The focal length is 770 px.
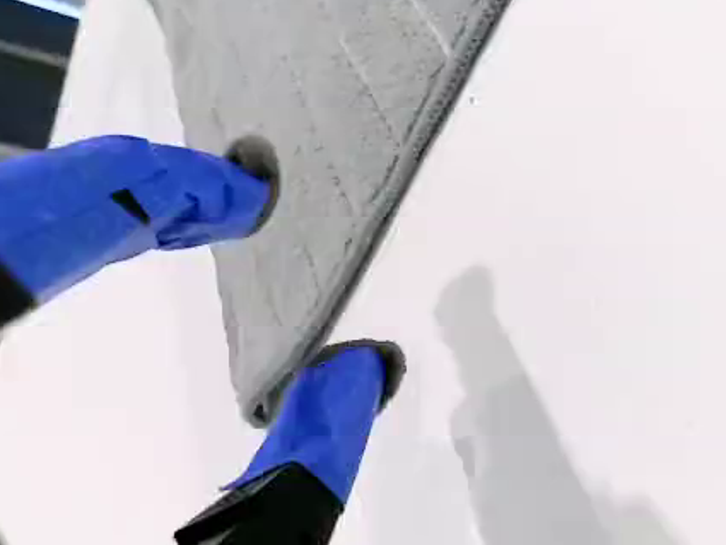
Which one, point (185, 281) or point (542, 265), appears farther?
point (185, 281)

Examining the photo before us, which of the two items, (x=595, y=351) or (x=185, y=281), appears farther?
(x=185, y=281)

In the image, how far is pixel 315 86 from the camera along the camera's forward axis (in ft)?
0.707

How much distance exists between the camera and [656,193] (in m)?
0.118

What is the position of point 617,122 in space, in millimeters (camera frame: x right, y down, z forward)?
(42, -25, 125)

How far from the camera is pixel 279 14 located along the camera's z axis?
243mm

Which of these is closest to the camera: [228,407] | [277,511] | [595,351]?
[277,511]

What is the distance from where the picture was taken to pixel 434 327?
0.539 ft

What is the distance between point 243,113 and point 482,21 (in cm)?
12.5

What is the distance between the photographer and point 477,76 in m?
0.157

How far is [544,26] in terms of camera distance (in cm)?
14.1

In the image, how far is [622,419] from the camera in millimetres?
121

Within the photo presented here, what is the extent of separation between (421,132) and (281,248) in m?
0.070

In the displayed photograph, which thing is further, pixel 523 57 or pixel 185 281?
pixel 185 281

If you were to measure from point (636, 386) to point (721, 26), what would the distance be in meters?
0.056

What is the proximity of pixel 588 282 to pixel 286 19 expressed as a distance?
0.482 ft

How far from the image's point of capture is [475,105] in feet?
0.516

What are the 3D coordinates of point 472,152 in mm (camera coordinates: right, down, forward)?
(22, -25, 157)

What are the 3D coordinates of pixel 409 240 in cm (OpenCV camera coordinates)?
(1.0, -0.7, 17.4)

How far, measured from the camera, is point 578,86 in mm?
133

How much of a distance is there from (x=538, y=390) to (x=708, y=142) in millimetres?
52

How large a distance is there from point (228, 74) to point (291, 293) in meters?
0.102

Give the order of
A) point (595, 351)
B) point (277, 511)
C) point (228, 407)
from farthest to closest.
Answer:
point (228, 407), point (595, 351), point (277, 511)
